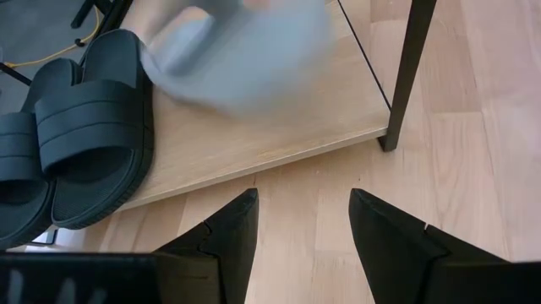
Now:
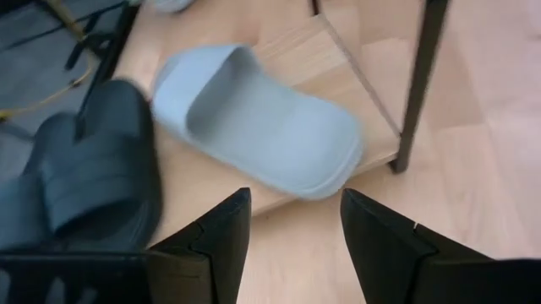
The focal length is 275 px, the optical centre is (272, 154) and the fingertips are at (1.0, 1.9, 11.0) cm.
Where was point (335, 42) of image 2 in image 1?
[343, 14]
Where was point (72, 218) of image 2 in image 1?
[62, 159]
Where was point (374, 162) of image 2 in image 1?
[363, 135]
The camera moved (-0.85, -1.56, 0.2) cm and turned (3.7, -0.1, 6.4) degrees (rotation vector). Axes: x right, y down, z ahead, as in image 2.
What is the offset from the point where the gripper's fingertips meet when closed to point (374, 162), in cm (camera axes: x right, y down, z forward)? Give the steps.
Same point in image 1: (363, 135)
Lens distortion: small
Without the rotation = (363, 135) rotated by (-3.7, 0.1, -6.4) degrees = (362, 143)
Shift in y = 143 - 162 = -19 px
Pixels from centre = 143 - 154 = -11 px
Depth = (focal length · move down - pixels from centre · move ahead) / shift = (275 · (-1.56) - (-11) · 0.2) / (-19) = (-429 - (-2.2)) / (-19) = -426.8 / (-19) = 22.5 cm
Right of the camera = (x - centre x) · depth / focal length = (374 - 272) · 22.5 / 275 = 8.3 cm
Down from the camera = (y - centre y) · depth / focal length = (162 - 154) · 22.5 / 275 = 0.7 cm
Offset = (right, down, depth) - fingertips = (8.3, 0.7, 22.5) - (1.0, 1.9, 11.0) = (7.3, -1.2, 11.5) cm
Would the fingertips close on that exact spot? no
